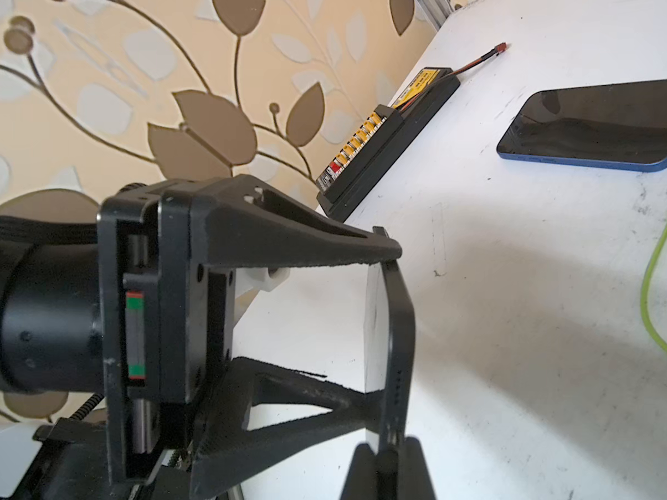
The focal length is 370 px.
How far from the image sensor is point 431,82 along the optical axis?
0.50 m

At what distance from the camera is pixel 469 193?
1.145 ft

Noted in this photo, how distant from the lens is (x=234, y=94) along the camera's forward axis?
0.63m

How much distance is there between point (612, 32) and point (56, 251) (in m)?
0.44

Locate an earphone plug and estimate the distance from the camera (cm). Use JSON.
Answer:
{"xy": [388, 467], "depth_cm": 8.6}

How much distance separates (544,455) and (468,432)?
47mm

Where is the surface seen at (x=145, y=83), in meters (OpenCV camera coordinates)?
(-0.267, -0.224, 0.577)

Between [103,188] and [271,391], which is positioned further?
[103,188]

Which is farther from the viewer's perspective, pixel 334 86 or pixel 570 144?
pixel 334 86

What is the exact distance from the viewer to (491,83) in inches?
17.05

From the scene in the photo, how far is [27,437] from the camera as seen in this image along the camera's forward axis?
0.32 m

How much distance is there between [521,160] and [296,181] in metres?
0.45

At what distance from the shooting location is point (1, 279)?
152mm

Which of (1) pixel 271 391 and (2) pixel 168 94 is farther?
(2) pixel 168 94

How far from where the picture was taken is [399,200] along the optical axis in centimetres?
44.2

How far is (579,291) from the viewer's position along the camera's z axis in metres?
0.21

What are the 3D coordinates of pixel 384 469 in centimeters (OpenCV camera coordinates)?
(1.2, 4.8, 8.5)

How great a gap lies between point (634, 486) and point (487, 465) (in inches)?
2.83
